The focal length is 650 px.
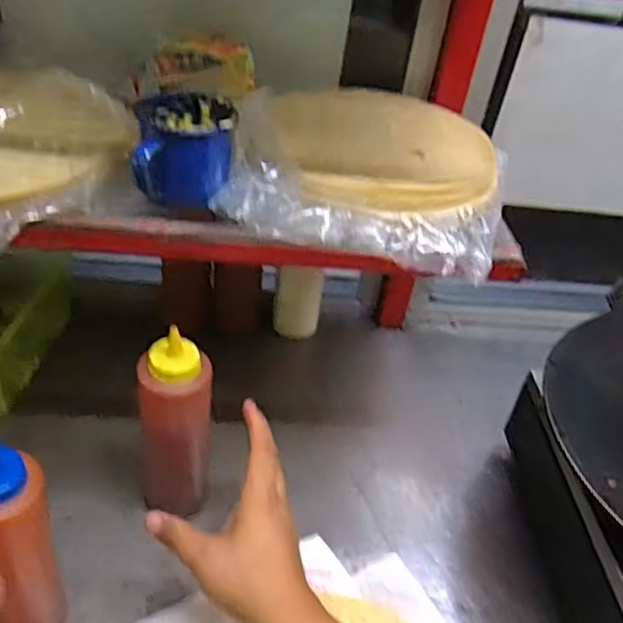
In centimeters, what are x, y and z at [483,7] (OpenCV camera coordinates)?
(16.9, -29.8, 63.8)

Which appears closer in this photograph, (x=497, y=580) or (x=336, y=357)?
(x=497, y=580)

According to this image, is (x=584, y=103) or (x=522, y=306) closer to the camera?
(x=584, y=103)

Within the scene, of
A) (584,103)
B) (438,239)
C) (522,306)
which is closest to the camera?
(438,239)

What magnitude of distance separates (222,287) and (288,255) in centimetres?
36.3

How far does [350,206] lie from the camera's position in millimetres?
500

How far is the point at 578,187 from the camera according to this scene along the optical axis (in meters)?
0.781

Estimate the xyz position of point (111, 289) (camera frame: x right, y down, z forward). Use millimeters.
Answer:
(-273, -30, 889)

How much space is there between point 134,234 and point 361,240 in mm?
169

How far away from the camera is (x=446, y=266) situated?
486mm

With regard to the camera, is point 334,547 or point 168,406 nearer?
point 168,406

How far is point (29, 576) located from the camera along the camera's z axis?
478 mm

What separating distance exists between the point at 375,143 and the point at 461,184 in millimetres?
92

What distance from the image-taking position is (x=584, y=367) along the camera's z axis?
61.4 centimetres

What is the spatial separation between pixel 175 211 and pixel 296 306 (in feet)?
1.170

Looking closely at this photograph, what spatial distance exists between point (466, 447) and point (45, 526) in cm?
46.6

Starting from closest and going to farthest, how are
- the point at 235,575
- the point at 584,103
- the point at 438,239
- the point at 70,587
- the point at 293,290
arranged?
1. the point at 235,575
2. the point at 438,239
3. the point at 70,587
4. the point at 584,103
5. the point at 293,290

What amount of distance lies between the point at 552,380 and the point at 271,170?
1.052ft

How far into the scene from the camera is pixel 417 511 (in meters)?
0.666

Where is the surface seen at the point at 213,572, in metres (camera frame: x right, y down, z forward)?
(-0.067, 0.180, 0.447)

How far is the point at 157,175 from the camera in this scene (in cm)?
48.2

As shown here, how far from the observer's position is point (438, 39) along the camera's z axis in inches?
26.29

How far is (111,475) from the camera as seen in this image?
0.654 metres
